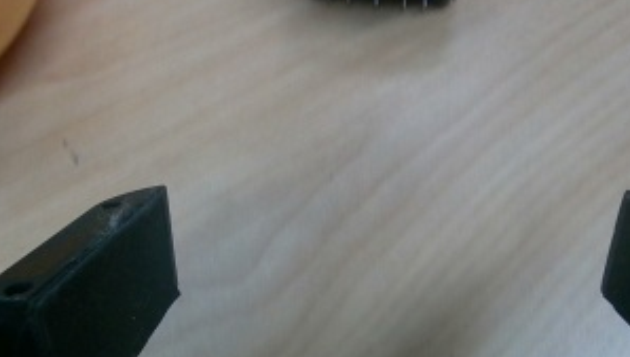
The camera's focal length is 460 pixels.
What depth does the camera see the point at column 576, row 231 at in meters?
0.140 m.
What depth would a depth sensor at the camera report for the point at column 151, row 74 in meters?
0.181 m.
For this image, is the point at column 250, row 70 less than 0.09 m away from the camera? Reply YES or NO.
NO.
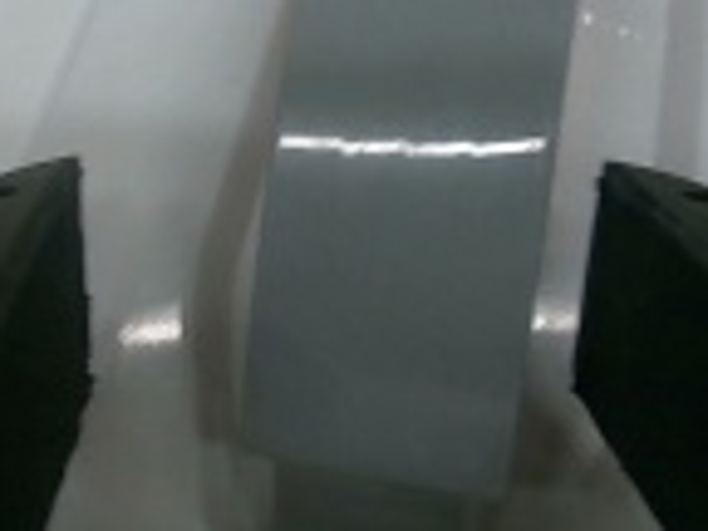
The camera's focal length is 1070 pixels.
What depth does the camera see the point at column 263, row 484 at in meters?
0.118 m.
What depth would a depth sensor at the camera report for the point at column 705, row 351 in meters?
0.081 m.
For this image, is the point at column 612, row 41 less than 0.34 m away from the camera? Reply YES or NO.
YES.
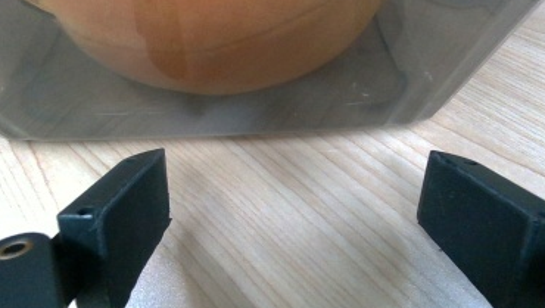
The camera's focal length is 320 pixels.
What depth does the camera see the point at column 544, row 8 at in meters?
0.177 m.
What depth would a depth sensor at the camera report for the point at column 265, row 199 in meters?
0.116 m.
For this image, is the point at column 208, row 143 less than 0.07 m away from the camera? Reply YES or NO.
NO.
